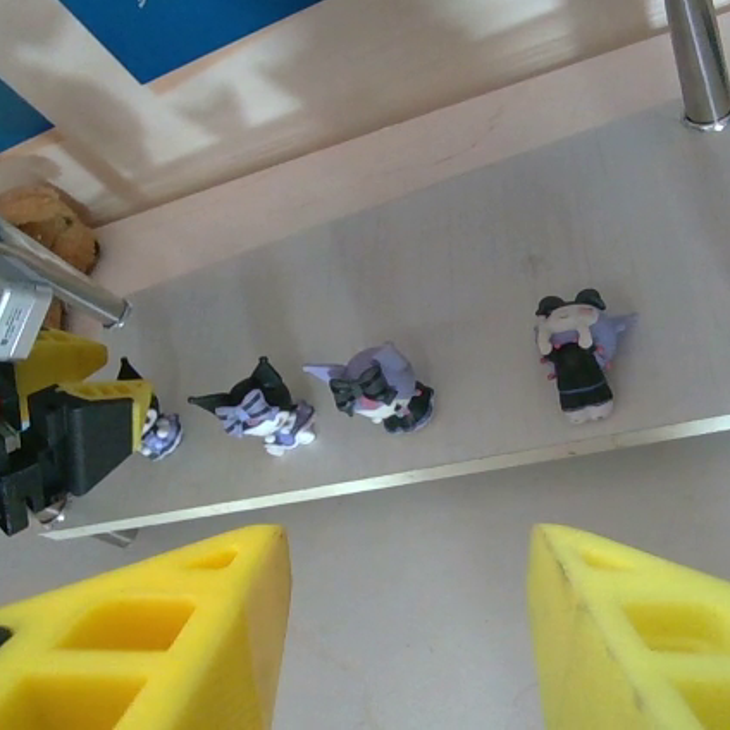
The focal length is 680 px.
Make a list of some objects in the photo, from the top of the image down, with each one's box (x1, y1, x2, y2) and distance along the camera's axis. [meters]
- purple black figurine: [535, 289, 637, 424], 0.300 m
- purple black figurine: [305, 343, 434, 434], 0.318 m
- purple black figurine: [189, 356, 317, 456], 0.356 m

